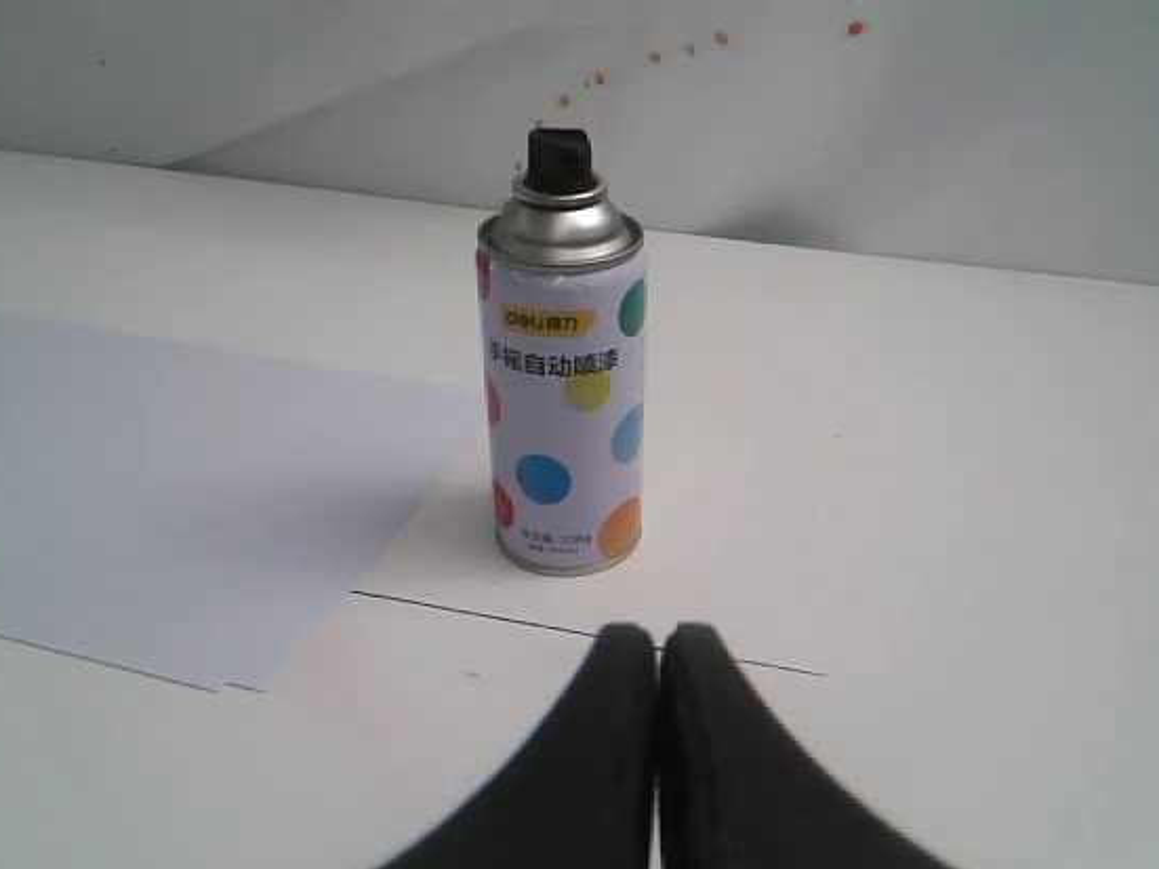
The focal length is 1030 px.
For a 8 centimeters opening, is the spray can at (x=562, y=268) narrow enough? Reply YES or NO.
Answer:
YES
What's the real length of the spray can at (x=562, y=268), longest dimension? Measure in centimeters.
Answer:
~17 centimeters
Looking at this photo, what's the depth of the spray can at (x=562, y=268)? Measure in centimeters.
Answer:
~34 centimeters
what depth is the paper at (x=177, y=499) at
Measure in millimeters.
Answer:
~446 millimeters
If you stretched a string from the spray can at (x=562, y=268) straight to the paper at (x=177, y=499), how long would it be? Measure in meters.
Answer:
~0.22 meters
